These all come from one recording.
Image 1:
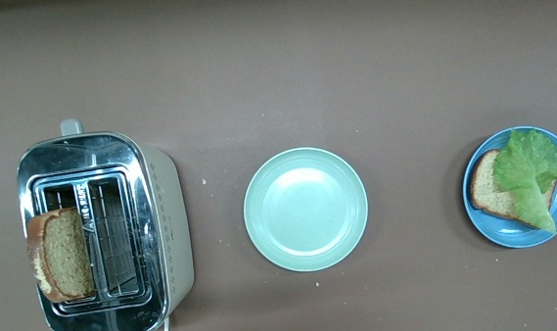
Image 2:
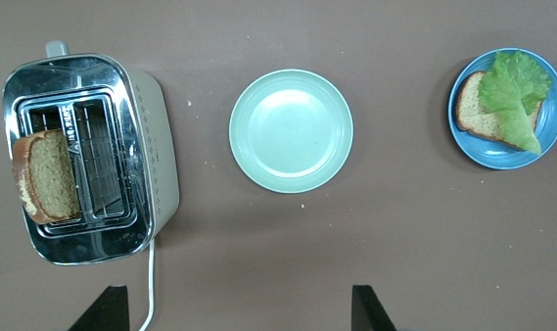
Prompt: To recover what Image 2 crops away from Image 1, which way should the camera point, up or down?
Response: Up

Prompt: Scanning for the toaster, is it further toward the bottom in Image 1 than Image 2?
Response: Yes

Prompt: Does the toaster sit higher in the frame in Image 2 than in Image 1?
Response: Yes

